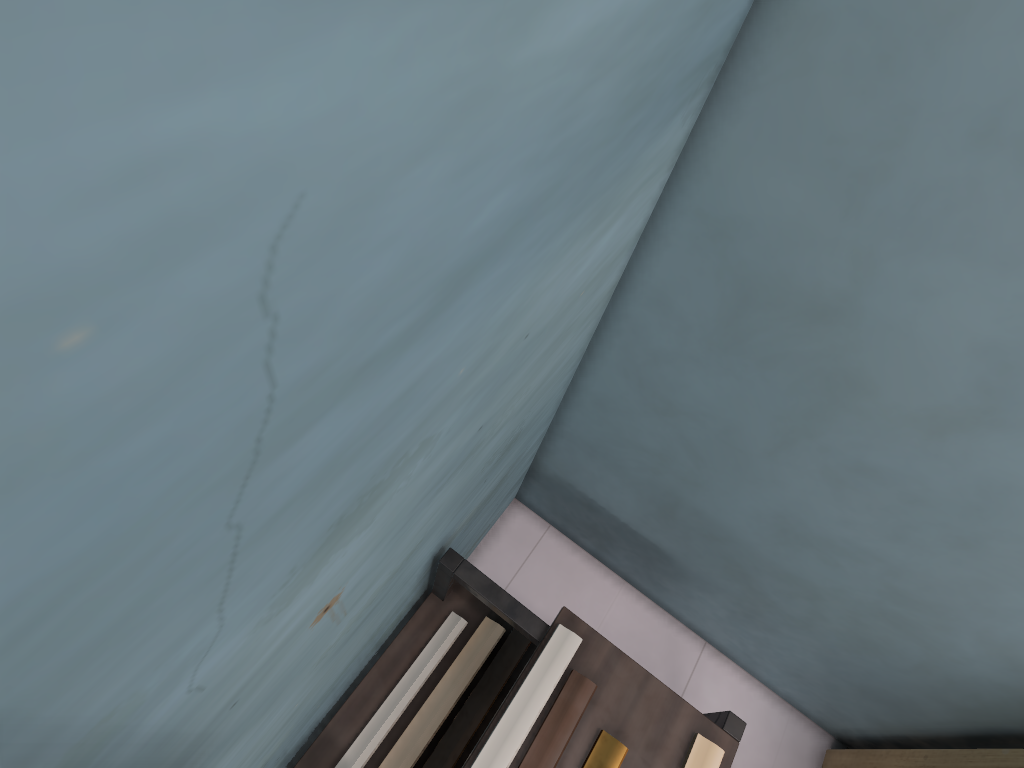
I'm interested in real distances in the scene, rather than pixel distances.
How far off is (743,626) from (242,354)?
4.597 feet

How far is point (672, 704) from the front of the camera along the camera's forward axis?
2.754 ft

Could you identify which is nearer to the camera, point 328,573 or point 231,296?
point 231,296

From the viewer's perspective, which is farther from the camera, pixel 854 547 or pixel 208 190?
pixel 854 547

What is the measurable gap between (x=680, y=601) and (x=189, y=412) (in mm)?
1433

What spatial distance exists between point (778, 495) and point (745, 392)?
228 mm

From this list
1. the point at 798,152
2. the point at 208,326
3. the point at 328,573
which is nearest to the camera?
the point at 208,326

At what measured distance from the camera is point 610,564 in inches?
59.68

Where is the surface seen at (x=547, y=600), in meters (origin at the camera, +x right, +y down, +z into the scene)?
(0.092, 0.561, 1.462)

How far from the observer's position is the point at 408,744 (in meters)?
0.920

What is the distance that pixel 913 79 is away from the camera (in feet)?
1.670

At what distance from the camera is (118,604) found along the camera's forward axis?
237mm

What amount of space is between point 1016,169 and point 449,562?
0.835 metres

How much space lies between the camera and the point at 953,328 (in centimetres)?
62.5

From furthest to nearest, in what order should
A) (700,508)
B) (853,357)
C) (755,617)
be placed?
(755,617), (700,508), (853,357)

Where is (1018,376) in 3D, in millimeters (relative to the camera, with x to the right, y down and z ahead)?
(555, -8, 618)

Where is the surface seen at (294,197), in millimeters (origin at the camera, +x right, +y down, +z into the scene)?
(-71, -61, 184)

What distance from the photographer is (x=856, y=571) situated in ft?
3.181

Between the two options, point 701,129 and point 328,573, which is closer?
point 328,573

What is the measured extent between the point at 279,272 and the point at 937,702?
4.606ft

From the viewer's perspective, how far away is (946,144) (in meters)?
0.525

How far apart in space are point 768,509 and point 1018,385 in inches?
17.65

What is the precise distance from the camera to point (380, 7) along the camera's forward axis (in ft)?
0.549
